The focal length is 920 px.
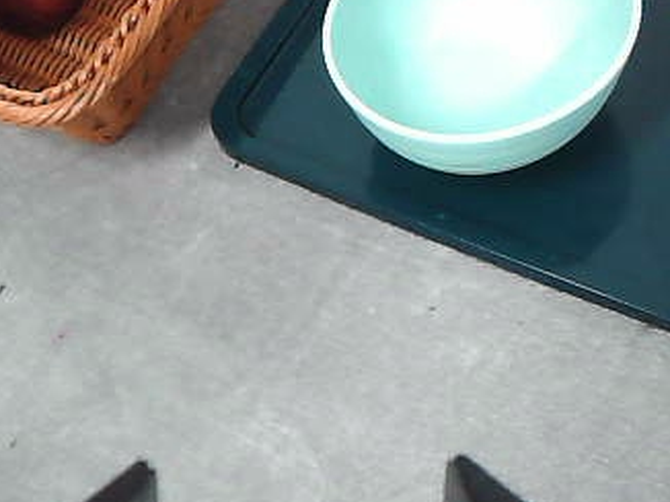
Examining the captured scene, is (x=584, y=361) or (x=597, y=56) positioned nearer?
(x=584, y=361)

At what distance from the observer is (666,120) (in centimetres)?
39.0

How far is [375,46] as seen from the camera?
398 millimetres

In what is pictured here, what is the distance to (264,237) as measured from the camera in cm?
40.5

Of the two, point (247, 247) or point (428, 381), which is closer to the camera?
point (428, 381)

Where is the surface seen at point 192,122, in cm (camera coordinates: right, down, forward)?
(-6.9, -6.2, 44.7)

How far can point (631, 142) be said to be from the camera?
38.8cm

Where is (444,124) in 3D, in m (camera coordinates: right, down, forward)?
(0.048, -0.055, 0.405)

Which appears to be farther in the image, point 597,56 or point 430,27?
point 430,27

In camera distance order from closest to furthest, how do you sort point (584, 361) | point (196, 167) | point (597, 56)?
point (584, 361) < point (597, 56) < point (196, 167)

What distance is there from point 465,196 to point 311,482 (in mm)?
135

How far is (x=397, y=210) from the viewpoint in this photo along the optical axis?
15.43 inches

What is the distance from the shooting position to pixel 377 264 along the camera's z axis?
38.8 cm

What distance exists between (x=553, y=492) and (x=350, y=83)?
0.171 m

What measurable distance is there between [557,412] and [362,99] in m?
0.142

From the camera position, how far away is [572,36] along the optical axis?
392 mm

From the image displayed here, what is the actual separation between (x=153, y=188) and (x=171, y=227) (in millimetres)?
26

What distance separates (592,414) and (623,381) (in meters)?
0.017

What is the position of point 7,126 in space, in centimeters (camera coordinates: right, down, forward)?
(-16.8, -6.4, 47.1)

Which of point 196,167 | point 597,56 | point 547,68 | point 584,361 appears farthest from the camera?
point 196,167

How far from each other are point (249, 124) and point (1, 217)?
12.8cm

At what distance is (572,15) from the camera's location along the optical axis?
1.283ft

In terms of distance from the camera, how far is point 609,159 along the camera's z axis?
1.268 feet
